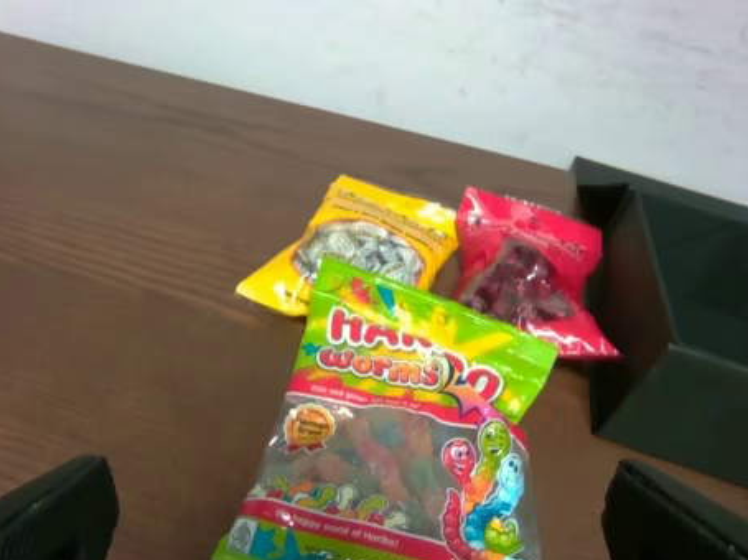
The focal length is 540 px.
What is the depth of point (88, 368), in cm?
28.4
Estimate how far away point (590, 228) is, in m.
0.418
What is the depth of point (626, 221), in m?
0.383
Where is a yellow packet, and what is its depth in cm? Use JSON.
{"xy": [383, 229], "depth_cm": 37.4}
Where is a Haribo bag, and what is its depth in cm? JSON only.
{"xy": [391, 504], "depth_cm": 23.4}
